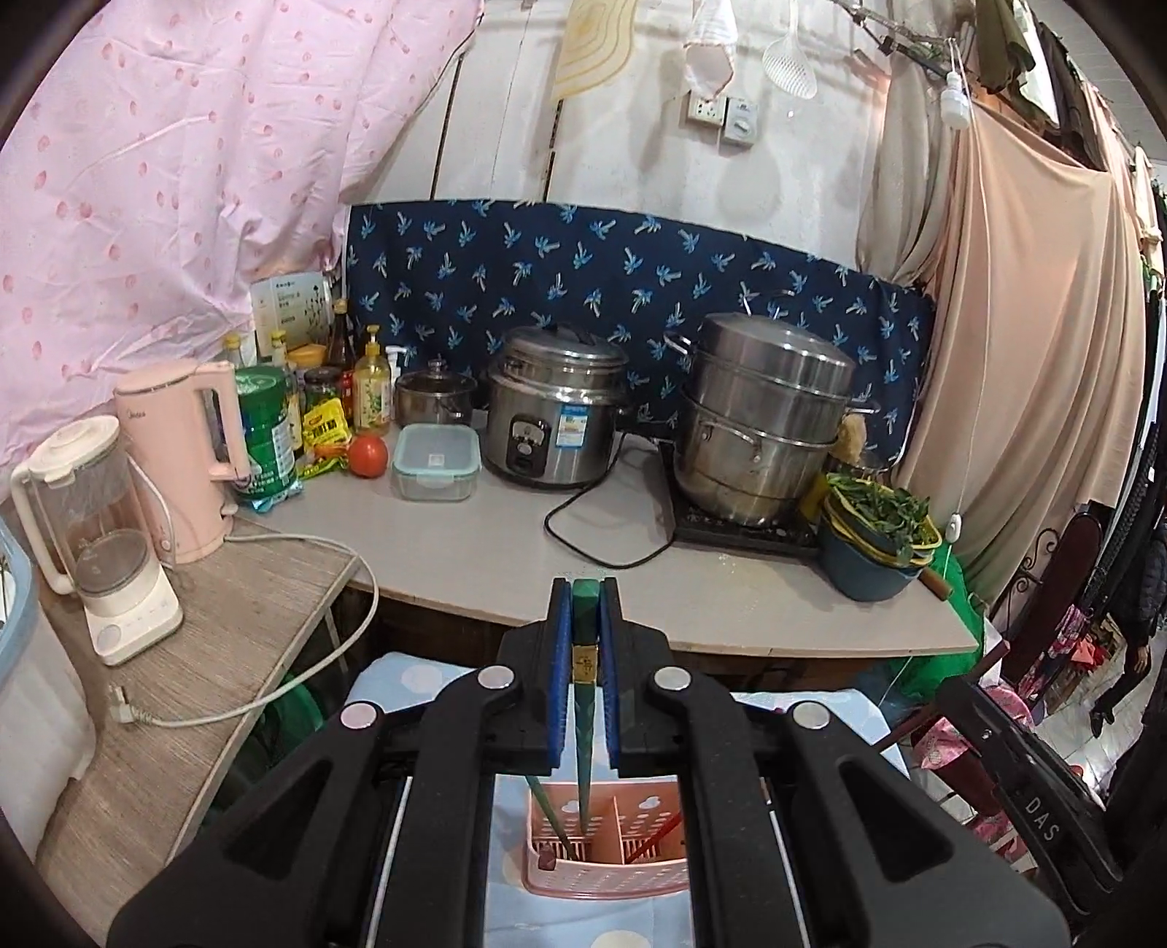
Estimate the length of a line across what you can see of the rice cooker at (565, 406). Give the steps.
Physical size ~ 22.8 cm
Edges: (490, 402), (620, 410)
Size in the image = sqrt((620 - 490)**2 + (410 - 402)**2) = 130 px
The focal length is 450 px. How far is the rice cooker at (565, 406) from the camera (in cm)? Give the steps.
Depth = focal length * physical size / size in the image = 450 * 22.8 / 130 = 78.9 cm
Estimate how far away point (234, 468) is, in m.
0.442
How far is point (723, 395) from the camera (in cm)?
65.7
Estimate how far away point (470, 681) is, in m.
0.076
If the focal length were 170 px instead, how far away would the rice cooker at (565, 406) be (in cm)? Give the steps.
Depth = focal length * physical size / size in the image = 170 * 22.8 / 130 = 29.8 cm
